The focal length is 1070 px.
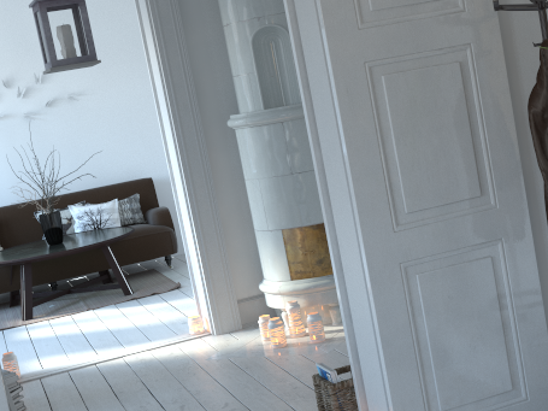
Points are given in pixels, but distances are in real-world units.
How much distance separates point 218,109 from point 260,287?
115 cm

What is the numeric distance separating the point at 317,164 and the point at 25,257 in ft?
16.7

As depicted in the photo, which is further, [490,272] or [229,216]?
[229,216]

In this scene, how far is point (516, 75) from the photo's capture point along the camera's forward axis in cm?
396

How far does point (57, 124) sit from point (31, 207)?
86cm

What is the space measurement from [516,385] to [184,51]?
3.45 m

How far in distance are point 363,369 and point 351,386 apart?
0.23 m

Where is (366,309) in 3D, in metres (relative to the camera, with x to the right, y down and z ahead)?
(0.34, 0.38, 3.87)

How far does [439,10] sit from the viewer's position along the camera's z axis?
378 centimetres

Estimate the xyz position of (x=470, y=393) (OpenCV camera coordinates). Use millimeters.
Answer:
(722, 691, 3881)

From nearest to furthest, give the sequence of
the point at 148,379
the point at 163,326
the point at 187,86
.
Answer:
the point at 148,379
the point at 187,86
the point at 163,326

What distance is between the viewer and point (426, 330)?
12.5 ft

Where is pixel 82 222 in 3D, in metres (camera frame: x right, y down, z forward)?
(-1.75, 0.16, 9.93)

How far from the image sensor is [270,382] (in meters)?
5.43

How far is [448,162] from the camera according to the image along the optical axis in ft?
12.5

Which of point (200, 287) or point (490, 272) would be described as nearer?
point (490, 272)

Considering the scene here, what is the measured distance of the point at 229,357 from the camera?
6.13m

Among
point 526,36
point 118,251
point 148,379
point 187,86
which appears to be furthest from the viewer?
point 118,251

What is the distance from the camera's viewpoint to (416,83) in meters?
3.76

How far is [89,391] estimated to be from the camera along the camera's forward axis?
19.7 feet

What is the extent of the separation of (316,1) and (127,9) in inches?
278

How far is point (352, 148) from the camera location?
3.70 meters

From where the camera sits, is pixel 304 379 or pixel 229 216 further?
pixel 229 216
